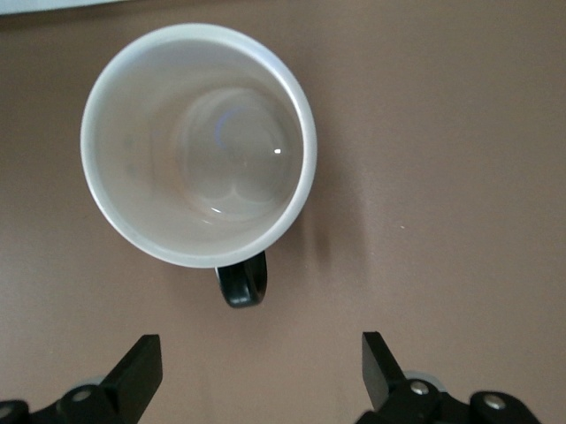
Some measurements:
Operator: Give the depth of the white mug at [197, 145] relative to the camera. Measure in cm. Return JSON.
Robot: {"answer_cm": 22}
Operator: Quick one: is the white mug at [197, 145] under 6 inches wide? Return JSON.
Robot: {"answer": true}
